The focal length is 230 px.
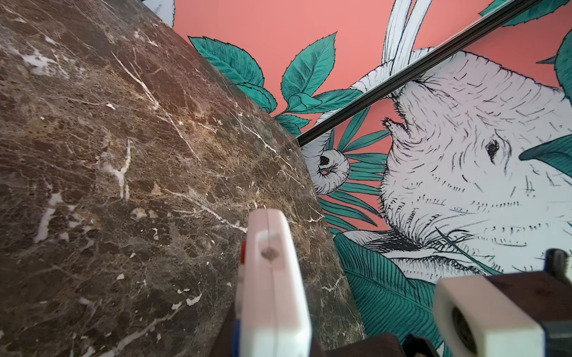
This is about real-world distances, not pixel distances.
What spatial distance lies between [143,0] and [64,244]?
0.454 metres

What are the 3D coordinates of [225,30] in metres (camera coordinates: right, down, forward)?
(-0.140, -0.316, 0.517)

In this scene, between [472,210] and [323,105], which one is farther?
[323,105]

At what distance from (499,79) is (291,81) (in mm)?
574

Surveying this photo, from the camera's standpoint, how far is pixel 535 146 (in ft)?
2.066

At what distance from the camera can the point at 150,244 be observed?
220mm

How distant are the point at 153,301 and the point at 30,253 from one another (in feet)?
0.320

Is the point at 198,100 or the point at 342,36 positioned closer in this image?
the point at 198,100

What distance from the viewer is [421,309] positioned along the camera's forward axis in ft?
2.149

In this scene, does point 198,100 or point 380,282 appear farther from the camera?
point 380,282

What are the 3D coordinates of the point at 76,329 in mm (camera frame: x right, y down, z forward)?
(-147, 99, 147)

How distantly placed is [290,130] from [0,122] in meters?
0.788

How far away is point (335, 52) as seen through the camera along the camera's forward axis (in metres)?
0.671

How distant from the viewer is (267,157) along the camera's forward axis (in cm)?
57.0

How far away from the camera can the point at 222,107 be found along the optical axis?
474 mm

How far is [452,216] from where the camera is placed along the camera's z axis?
67.4 cm

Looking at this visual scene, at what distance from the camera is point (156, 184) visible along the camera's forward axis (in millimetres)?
254
